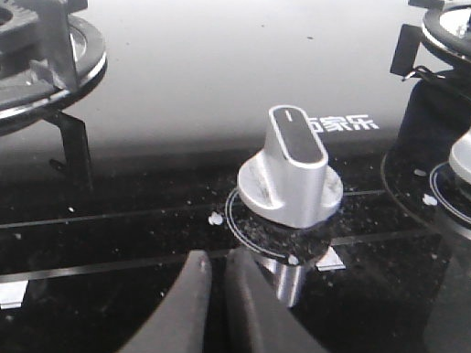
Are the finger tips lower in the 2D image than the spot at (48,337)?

No.

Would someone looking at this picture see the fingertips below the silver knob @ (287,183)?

Yes.

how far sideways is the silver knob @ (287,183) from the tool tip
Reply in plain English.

1.0 inches to the right, more or less.

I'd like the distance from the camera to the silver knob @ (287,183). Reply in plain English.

Looks like 6.4 inches.

